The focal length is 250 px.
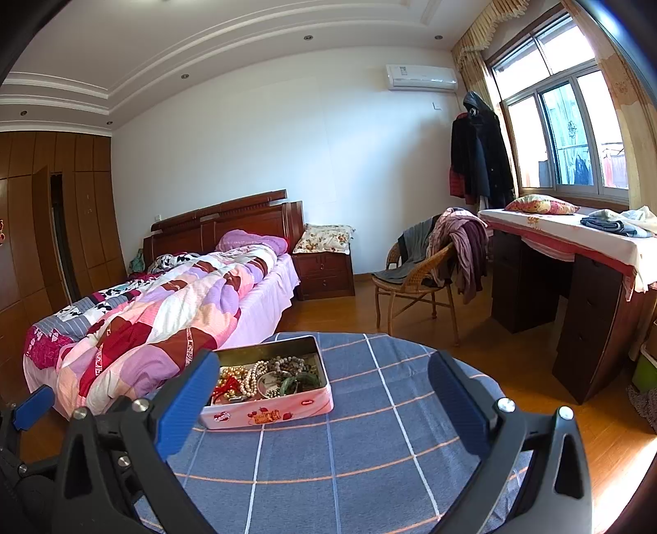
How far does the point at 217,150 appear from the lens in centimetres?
238.7

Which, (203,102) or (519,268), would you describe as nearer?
(519,268)

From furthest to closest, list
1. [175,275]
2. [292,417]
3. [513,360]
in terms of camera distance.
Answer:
[175,275] → [513,360] → [292,417]

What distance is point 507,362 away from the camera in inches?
40.58

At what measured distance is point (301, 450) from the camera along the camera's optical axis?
25.9 centimetres

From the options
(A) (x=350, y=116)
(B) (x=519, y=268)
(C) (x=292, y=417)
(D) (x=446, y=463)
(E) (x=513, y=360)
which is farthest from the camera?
(A) (x=350, y=116)

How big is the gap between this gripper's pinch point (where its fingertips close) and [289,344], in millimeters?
329

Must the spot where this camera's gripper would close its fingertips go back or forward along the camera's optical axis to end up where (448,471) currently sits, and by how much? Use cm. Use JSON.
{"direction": "forward", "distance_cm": 5.2}

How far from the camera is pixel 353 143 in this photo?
7.504 ft

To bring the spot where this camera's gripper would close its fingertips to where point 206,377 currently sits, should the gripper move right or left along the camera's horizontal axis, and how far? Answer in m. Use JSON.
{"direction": "left", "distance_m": 0.050}

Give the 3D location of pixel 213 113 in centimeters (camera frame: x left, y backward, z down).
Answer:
(123.5, -225.0, -192.9)

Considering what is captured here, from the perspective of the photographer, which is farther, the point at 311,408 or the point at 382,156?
the point at 382,156

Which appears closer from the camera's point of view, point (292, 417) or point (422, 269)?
point (292, 417)

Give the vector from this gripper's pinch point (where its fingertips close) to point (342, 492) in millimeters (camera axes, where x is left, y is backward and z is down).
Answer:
(-22, -64, 185)

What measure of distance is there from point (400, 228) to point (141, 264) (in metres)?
3.106

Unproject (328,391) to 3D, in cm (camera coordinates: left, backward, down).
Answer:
(-1.1, -31.6, 15.0)

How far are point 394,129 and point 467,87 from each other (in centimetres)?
117.5

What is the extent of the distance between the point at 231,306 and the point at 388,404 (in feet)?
2.831

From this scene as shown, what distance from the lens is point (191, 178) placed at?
2.490m

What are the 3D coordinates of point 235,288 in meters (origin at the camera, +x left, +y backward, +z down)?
(0.423, -1.204, 0.038)

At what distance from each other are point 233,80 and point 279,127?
0.942 metres

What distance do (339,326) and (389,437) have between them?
1592 mm

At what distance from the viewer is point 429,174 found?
231.0 cm

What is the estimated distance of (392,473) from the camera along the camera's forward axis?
204 millimetres

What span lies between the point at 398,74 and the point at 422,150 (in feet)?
2.884

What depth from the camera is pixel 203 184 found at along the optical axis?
2.504 meters

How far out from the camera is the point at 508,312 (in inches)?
49.84
